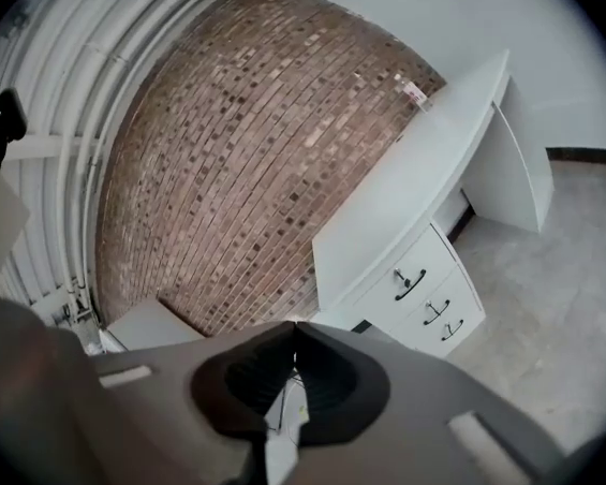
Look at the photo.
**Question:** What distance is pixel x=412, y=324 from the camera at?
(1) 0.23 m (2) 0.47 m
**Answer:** (2)

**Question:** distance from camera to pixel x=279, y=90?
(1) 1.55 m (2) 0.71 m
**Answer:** (2)

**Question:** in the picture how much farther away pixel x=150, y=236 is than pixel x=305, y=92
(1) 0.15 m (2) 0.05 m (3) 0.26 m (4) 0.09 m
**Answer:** (3)

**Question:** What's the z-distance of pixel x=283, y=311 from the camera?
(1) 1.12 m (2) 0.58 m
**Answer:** (1)

